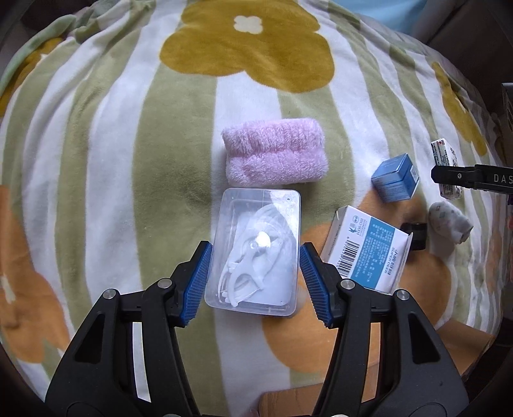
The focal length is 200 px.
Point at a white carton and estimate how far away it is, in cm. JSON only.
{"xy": [367, 251], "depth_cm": 14.9}
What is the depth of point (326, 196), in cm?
17.0
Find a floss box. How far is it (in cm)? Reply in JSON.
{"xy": [255, 255], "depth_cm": 11.3}
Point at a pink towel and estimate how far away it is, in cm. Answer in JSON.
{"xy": [280, 152], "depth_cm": 14.2}
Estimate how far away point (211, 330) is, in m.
0.14
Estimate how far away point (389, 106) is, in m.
0.19
